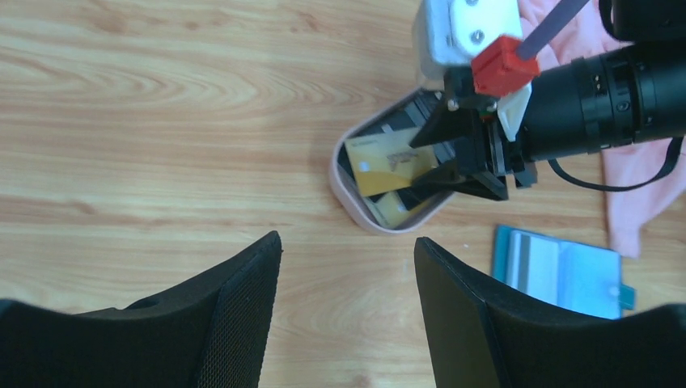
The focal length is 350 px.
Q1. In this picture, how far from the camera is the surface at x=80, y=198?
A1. 11.1 in

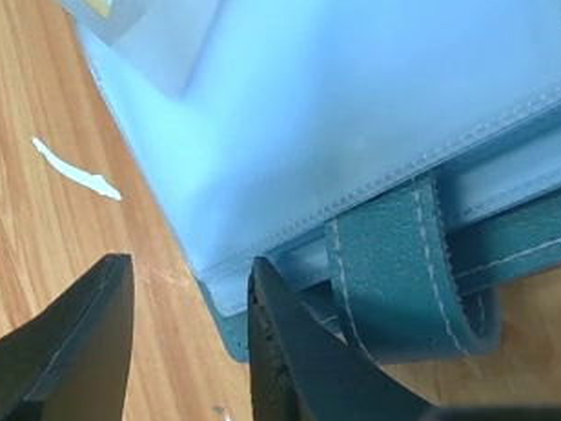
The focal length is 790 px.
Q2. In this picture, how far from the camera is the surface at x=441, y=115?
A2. 4.4 in

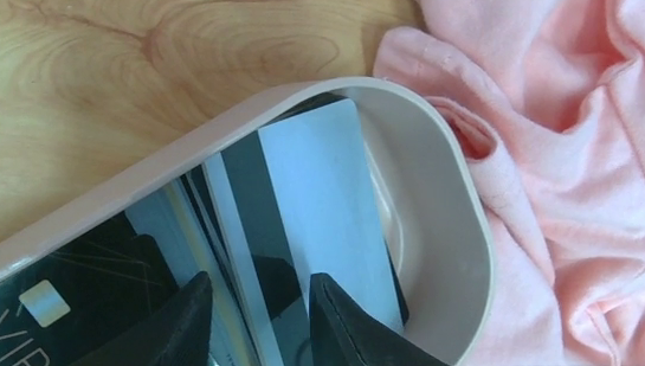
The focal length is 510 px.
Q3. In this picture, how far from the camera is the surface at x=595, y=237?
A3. 7.3 in

